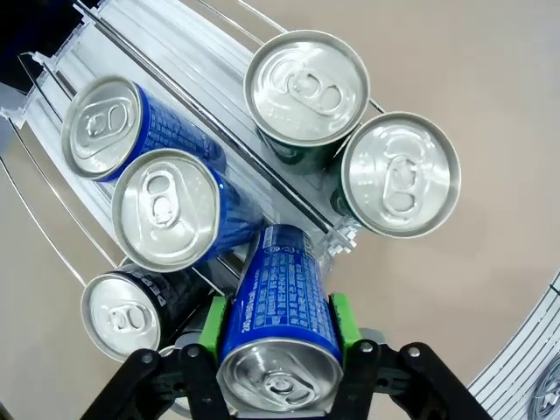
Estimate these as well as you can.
Input: Say the depth of the surface at (x=382, y=399). Answer in centimetres.
Output: about 27.0 cm
Input: Please tell me the depth of the surface at (x=364, y=170) as seen from the camera. Answer in centimetres.
Output: about 12.3 cm
Input: Which object lies further away from the lens, the surface at (x=156, y=310) or the surface at (x=482, y=337)?
Output: the surface at (x=482, y=337)
Input: Determine whether the surface at (x=138, y=335) or the surface at (x=192, y=248) is closer to the camera.
Output: the surface at (x=192, y=248)
Input: Depth estimate for the surface at (x=103, y=312), please. Answer in centimetres.
Output: about 14.9 cm
